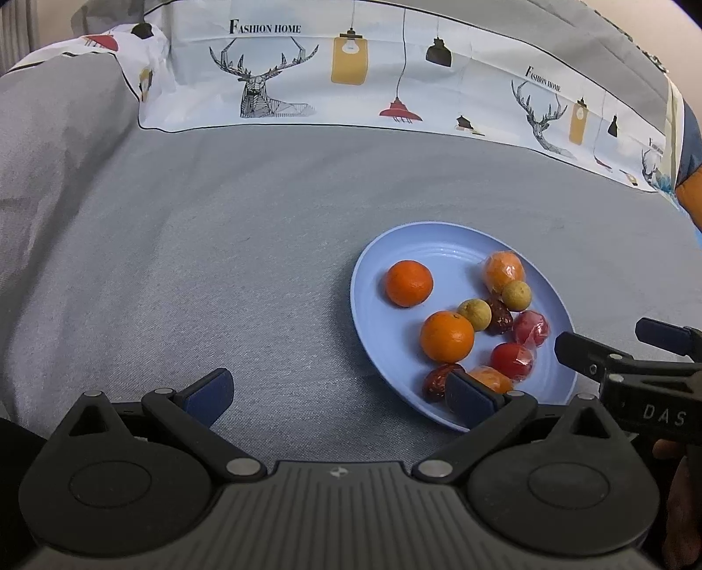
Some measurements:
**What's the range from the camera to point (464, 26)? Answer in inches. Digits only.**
17.7

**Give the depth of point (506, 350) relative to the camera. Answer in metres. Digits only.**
0.210

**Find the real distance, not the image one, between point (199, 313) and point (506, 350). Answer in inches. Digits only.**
8.7

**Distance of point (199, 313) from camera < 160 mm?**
Nope.

